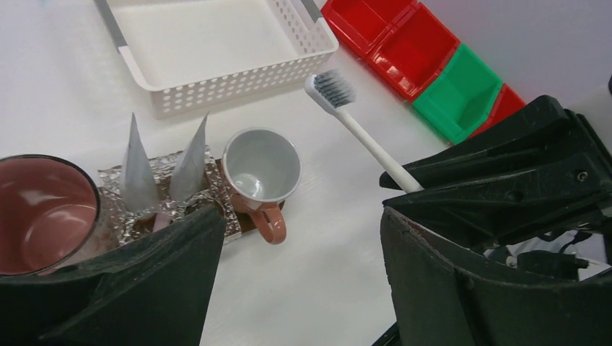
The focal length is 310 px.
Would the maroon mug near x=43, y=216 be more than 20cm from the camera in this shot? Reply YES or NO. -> YES
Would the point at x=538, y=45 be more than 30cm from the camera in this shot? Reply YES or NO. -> YES
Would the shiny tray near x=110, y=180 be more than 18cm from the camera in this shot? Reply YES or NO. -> YES
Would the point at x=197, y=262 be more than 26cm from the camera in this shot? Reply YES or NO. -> NO
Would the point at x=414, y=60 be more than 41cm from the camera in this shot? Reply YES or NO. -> YES
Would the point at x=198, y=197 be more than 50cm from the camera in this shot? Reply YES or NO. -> NO
